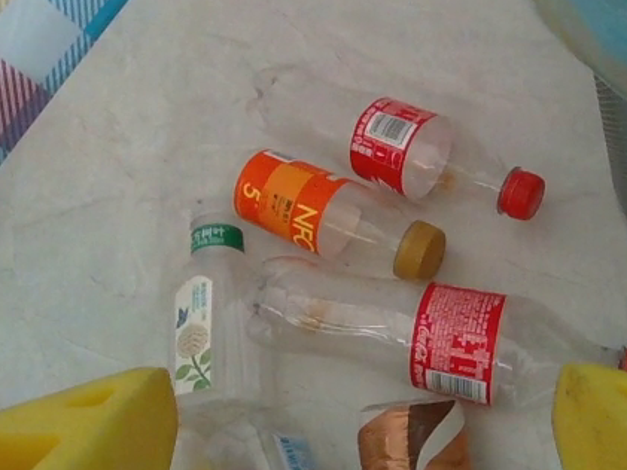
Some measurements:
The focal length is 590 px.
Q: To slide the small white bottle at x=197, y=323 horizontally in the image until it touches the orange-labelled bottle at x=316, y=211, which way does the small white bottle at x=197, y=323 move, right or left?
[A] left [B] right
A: [B] right
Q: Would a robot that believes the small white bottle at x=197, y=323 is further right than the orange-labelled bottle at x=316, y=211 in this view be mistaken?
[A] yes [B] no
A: [A] yes
